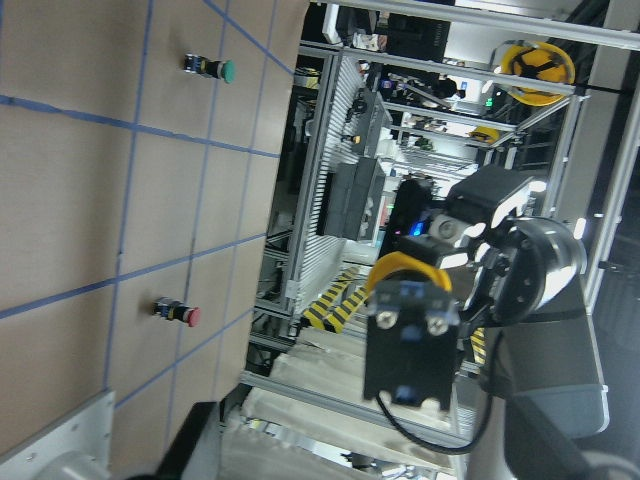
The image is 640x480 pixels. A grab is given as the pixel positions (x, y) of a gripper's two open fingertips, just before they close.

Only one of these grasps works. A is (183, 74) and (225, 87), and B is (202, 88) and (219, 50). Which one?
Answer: B

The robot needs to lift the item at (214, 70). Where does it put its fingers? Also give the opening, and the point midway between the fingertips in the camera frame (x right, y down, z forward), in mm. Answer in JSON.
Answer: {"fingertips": [[203, 85], [209, 47]], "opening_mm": 48, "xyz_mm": [-149, -226, 597]}

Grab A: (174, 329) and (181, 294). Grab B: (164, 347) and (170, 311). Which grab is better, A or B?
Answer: A

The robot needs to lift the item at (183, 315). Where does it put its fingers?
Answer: [[170, 328], [178, 296]]

